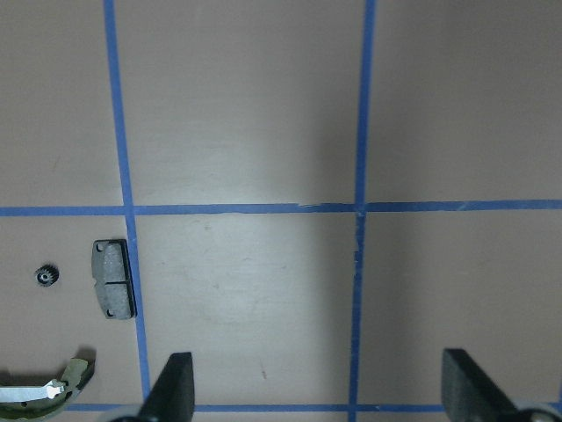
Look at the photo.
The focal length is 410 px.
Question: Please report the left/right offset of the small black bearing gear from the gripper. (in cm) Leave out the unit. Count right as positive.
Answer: -29.4

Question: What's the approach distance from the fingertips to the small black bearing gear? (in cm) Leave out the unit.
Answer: 32.0

